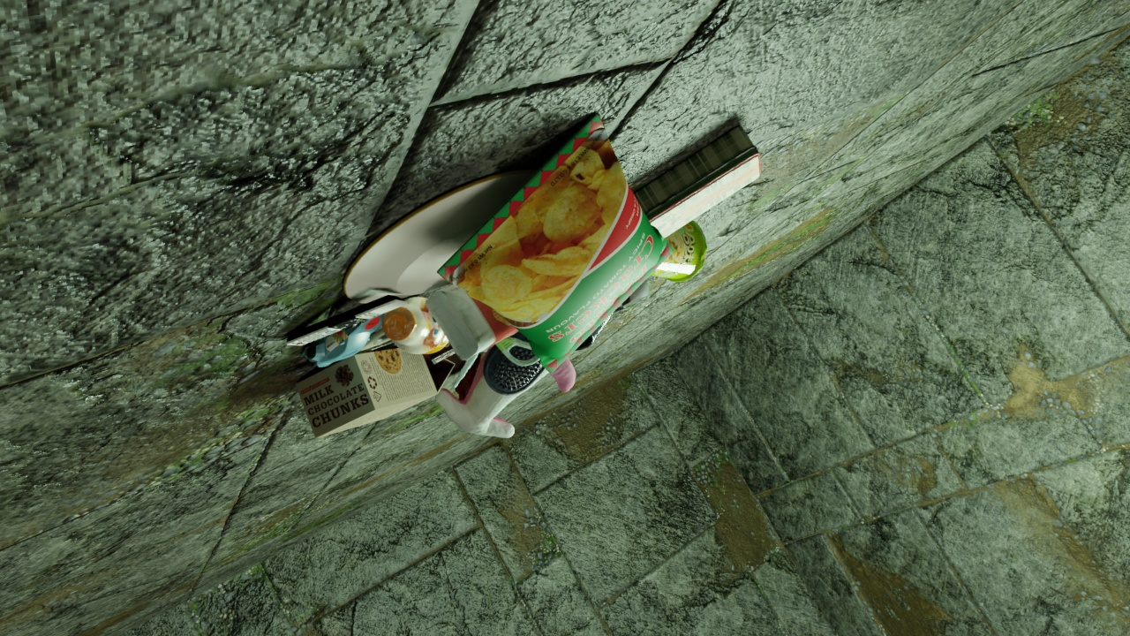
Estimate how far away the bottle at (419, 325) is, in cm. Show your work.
Edge pixels: (409, 298), (436, 352)
Physical span across the line of sight ≈ 6.6 cm
Apparent span = √((436 − 409)² + (352 − 298)²) = 60 px
Focal length ≈ 810 px
Depth = focal length × physical span ÷ apparent span = 810 × 6.6 ÷ 60 = 89.1 cm
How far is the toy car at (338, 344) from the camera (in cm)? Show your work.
Edge pixels: (304, 355), (382, 316)
Physical span across the line of sight ≈ 9.3 cm
Apparent span = √((382 − 304)² + (355 − 316)²) = 87 px
Depth = focal length × physical span ÷ apparent span = 810 × 9.3 ÷ 87 = 86.6 cm
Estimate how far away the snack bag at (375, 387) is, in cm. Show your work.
Edge pixels: (306, 416), (451, 364)
Physical span across the line of sight ≈ 19.8 cm
Apparent span = √((451 − 306)² + (416 − 364)²) = 154 px
Depth = focal length × physical span ÷ apparent span = 810 × 19.8 ÷ 154 = 104.1 cm
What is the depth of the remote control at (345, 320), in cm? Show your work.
Edge pixels: (286, 342), (404, 298)
Physical span across the line of sight ≈ 12.4 cm
Apparent span = √((404 − 286)² + (342 − 298)²) = 126 px
Depth = focal length × physical span ÷ apparent span = 810 × 12.4 ÷ 126 = 79.7 cm
